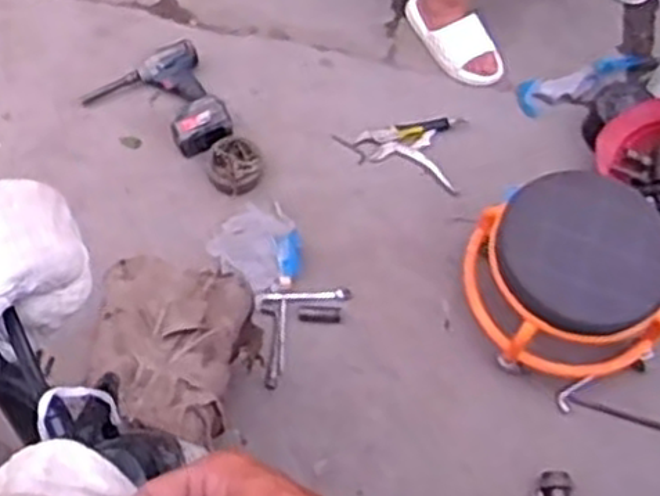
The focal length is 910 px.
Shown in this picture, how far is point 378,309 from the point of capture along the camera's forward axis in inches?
64.61

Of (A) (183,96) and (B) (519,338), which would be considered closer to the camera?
(B) (519,338)

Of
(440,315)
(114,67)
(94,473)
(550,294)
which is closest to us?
(94,473)

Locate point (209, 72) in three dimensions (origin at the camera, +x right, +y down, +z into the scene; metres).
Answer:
(-0.248, -0.360, 1.839)

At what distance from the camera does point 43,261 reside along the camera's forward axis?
0.589m

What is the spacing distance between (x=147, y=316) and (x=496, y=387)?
600 millimetres

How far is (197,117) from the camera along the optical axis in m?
1.731

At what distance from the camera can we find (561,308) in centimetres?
144.6

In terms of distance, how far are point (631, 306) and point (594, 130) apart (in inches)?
18.43

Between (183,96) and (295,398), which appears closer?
(295,398)

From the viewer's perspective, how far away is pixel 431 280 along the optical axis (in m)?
1.663

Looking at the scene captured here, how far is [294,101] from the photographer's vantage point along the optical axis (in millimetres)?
1844

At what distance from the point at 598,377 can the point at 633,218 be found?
0.266 metres

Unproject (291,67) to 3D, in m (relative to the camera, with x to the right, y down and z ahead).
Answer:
(-0.082, -0.378, 1.884)

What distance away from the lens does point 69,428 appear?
54.3cm

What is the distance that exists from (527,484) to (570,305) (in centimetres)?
30.0

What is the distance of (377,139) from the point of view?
179.4 centimetres

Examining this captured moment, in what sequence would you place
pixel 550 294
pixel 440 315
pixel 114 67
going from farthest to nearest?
pixel 114 67 → pixel 440 315 → pixel 550 294

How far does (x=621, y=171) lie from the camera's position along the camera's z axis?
1733 mm

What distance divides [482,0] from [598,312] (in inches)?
28.24

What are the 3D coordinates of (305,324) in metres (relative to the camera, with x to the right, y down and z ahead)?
(-0.047, 0.133, 1.628)

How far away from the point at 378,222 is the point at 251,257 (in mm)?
243

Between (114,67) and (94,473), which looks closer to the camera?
(94,473)
